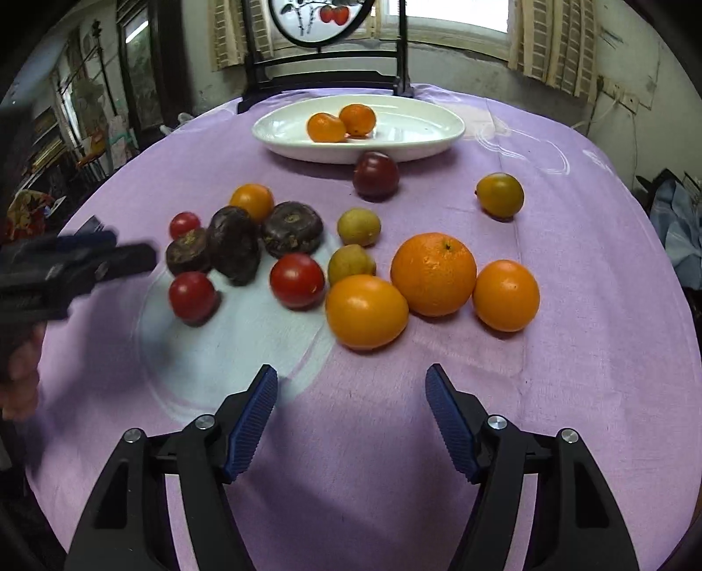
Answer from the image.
In this image, the depth of pixel (x=123, y=311) is roughly 6.1 inches.
The vector from pixel (x=123, y=311) to pixel (x=251, y=446) has a length of 6.7 inches.
The straight-line distance between pixel (x=241, y=511) and pixel (x=353, y=316) is 4.2 inches.
Measured from the camera, pixel (x=553, y=349) is 4.8 inches away.
Pixel (x=353, y=316) is at a depth of 4.7 inches.
In camera coordinates, pixel (x=251, y=446) has a depth of 3.1 inches.
Of pixel (x=241, y=511) and pixel (x=225, y=447), the one with the larger depth is pixel (x=241, y=511).
